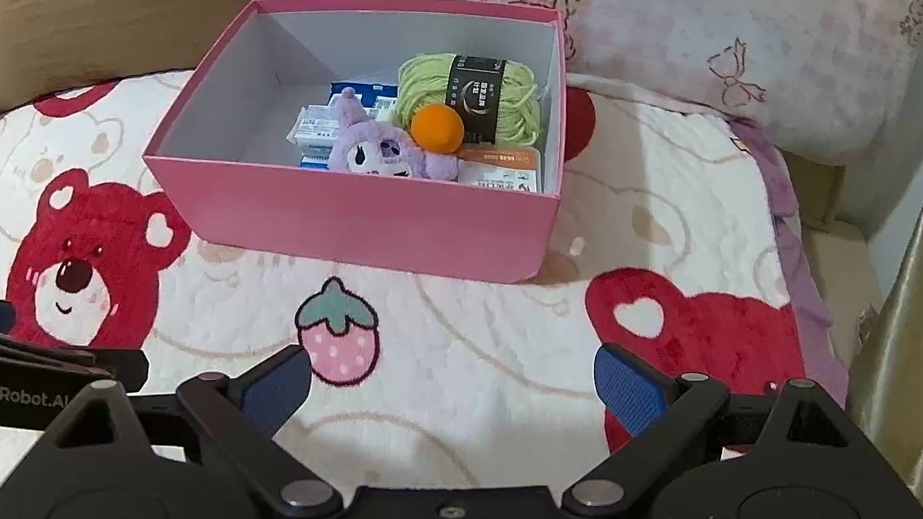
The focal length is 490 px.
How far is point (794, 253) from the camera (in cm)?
34.9
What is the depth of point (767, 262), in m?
0.345
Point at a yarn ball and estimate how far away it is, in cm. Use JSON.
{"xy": [420, 86], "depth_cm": 37.9}
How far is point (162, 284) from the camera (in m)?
0.352
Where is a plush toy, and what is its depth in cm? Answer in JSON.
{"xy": [384, 155], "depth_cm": 34.3}
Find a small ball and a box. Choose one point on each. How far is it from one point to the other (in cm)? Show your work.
Small ball: at (437, 130), depth ≈ 35.1 cm
Box: at (357, 215), depth ≈ 30.6 cm
Offset in the image plane ≈ 8.0 cm
Depth offset = 35.1 - 30.6 = 4.5 cm
Straight-line distance = √(offset in the image plane² + depth offset²) = √(8.0² + 4.5²) = 9.2 cm
